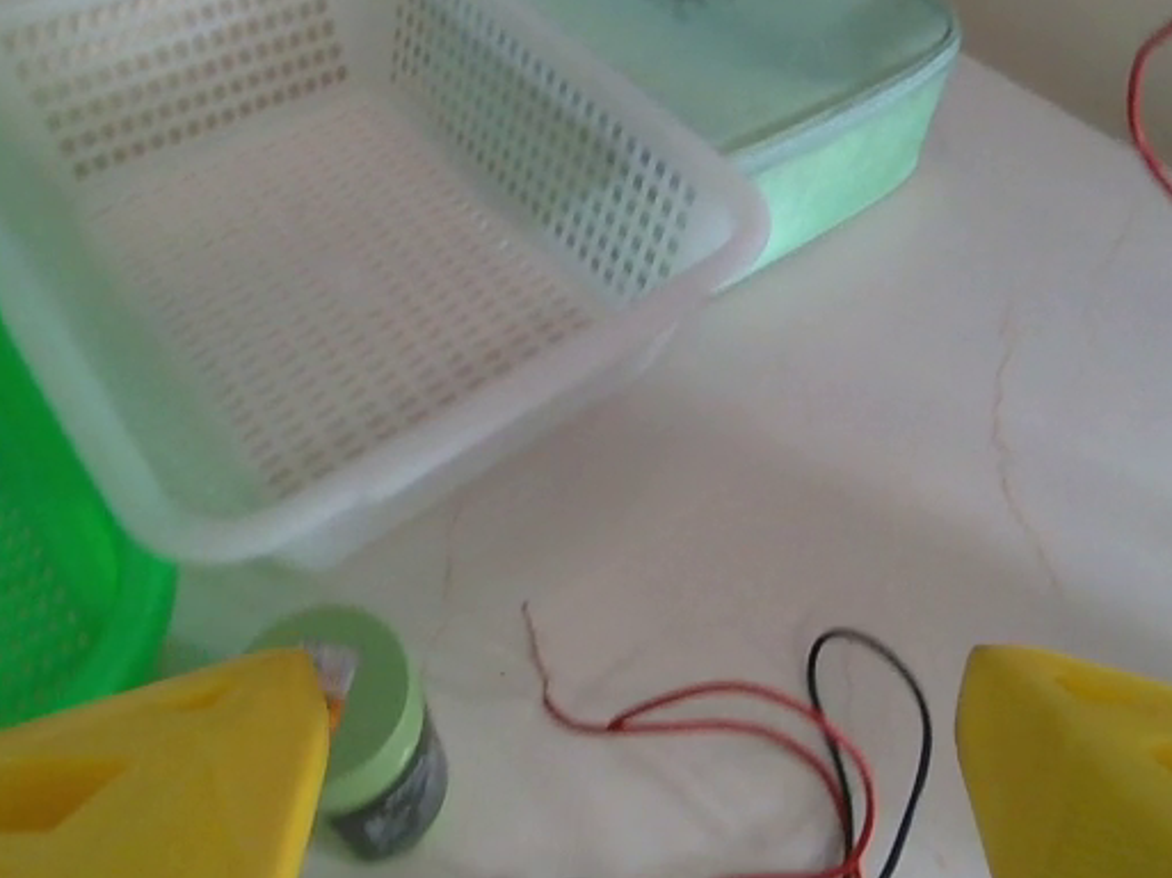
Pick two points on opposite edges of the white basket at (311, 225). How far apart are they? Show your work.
Physical size ≈ 26.4 cm
Opposite edges: (24, 353), (558, 39)
Size in the image = √((558 - 24)² + (353 - 39)²) = 619 px
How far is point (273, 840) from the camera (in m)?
0.083
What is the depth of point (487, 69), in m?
0.473
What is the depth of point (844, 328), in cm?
47.2
